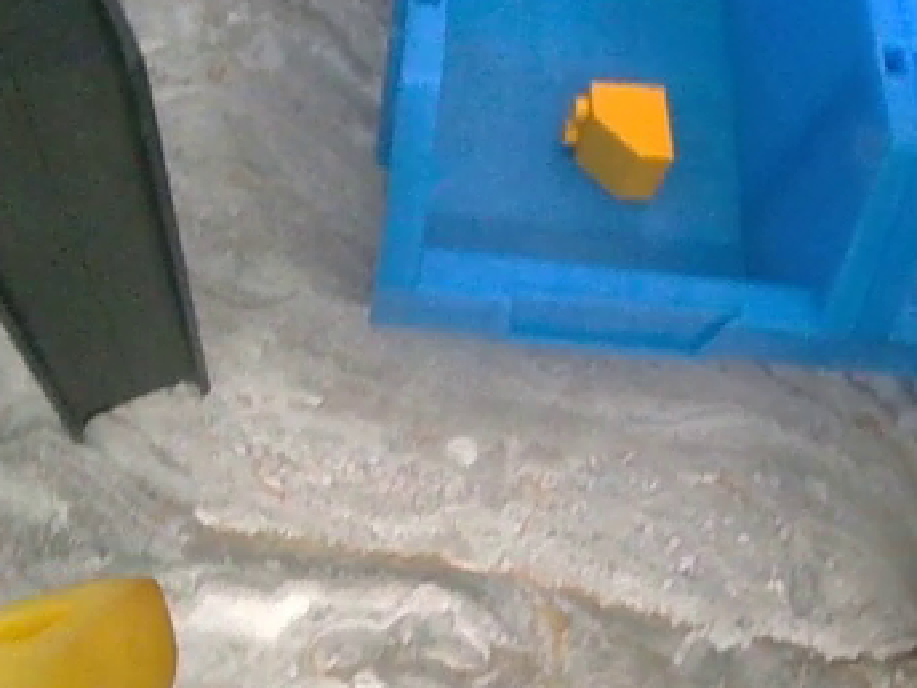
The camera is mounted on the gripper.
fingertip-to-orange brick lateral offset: 2.1 centimeters right
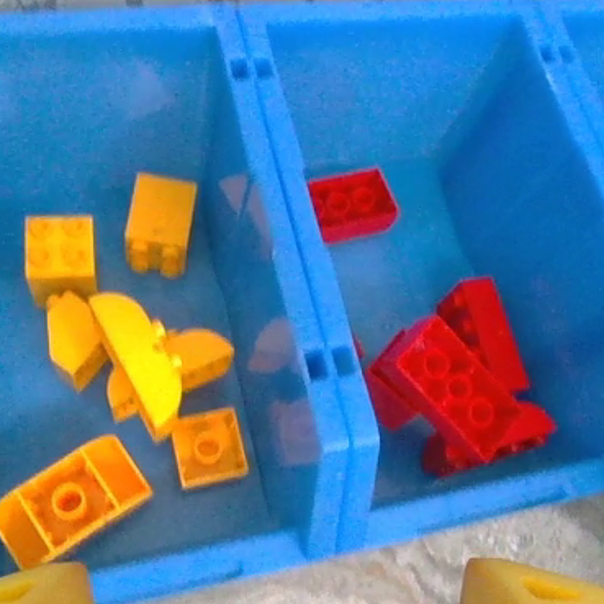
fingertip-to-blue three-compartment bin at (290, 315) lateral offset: 0.6 centimeters right
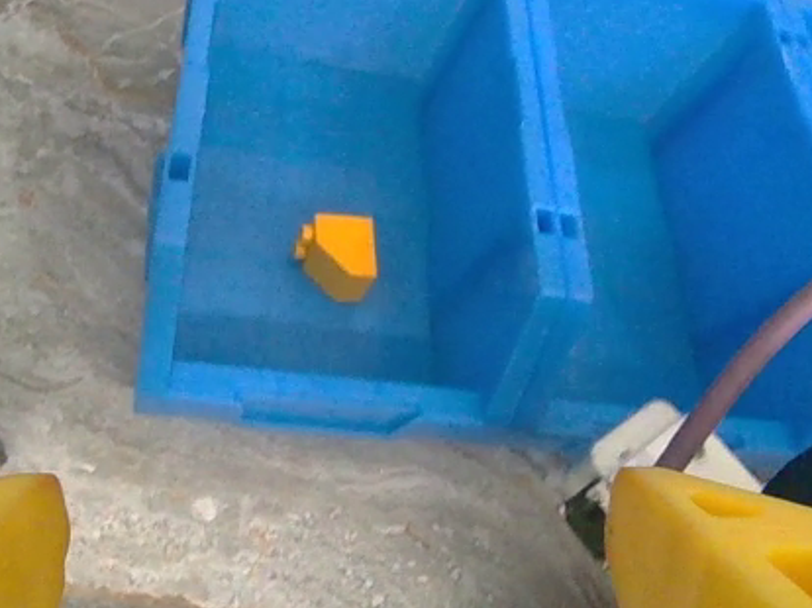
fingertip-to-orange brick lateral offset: 0.4 centimeters right
